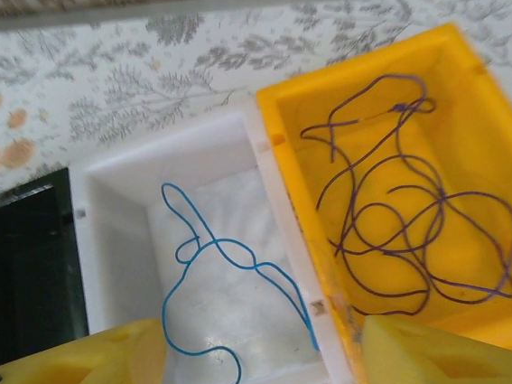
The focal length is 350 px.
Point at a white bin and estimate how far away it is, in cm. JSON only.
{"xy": [217, 154], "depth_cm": 23.4}
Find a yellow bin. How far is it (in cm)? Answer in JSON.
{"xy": [468, 132], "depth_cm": 20.3}
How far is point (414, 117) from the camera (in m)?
0.258
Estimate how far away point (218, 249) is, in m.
0.261
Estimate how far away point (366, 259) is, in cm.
23.6
